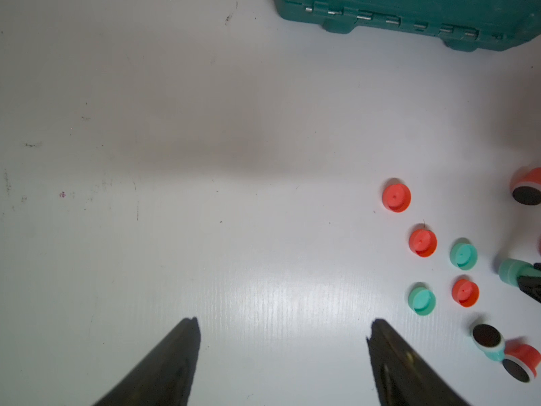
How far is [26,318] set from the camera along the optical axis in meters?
0.203

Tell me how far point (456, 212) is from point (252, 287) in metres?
0.222

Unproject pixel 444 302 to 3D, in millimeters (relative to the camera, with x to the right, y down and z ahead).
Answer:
(190, 102, 234)

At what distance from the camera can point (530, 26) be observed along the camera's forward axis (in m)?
0.169

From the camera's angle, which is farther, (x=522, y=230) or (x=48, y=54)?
(x=522, y=230)

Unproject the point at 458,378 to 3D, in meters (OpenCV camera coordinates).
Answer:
(0.214, 0.187, 0.244)

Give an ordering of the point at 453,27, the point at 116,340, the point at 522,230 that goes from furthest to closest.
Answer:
the point at 522,230 > the point at 116,340 > the point at 453,27

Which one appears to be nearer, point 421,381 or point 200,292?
point 421,381

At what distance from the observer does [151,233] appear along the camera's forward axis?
8.07 inches

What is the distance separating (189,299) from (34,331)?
127 mm

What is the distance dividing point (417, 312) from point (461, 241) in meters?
0.085

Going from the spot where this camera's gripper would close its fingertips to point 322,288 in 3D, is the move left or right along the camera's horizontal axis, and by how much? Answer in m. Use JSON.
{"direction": "right", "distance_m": 0.046}

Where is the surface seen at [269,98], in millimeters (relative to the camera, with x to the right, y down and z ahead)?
(0, -87, 203)

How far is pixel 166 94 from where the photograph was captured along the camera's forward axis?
0.645 feet

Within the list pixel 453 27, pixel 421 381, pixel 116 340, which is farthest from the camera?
pixel 116 340

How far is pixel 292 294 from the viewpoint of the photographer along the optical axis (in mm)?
219

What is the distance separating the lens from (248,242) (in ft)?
0.696

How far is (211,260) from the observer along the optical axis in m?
0.211

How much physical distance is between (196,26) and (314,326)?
0.909ft

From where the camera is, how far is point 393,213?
0.724ft

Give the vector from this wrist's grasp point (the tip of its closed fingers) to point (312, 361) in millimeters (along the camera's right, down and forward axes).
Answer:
(37, 100, 132)

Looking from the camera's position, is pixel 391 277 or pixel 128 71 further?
pixel 391 277

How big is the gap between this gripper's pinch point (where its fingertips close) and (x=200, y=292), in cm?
13.9

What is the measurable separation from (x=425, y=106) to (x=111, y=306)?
0.340 m

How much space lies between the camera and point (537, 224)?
0.235 m

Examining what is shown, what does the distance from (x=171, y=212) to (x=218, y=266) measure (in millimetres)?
61

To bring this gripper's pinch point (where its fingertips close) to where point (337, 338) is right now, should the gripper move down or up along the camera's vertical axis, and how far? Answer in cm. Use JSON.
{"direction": "down", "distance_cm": 7.9}
